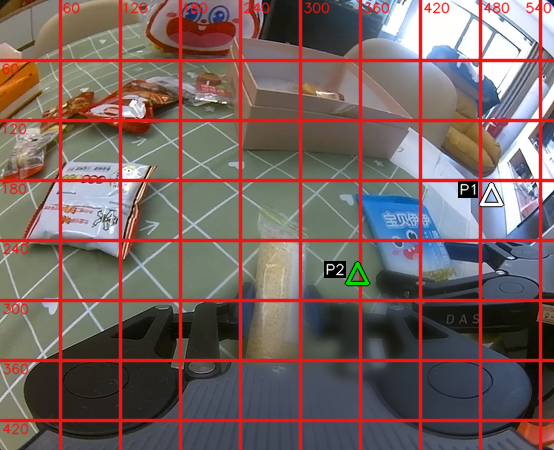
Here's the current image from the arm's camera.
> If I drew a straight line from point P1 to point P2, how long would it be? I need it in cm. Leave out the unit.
314.8
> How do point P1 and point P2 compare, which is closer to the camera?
point P2
